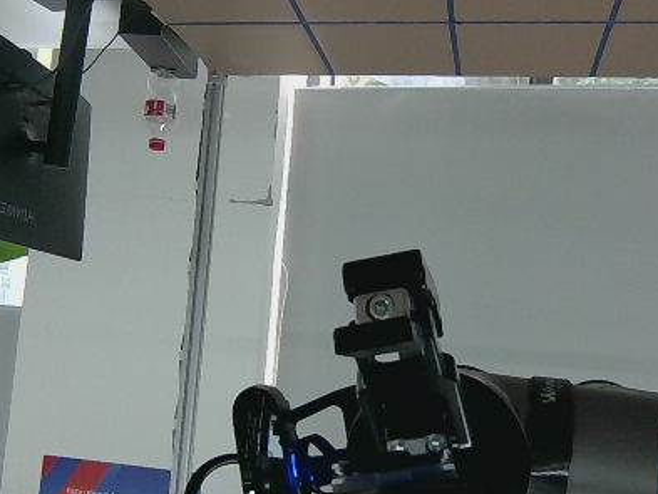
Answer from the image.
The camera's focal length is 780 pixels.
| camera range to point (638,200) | 239 cm |
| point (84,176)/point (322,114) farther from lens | Point (322,114) |
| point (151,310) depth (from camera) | 258 cm |
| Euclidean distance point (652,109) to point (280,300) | 133 cm |
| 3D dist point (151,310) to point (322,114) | 87 cm |
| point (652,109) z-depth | 242 cm |
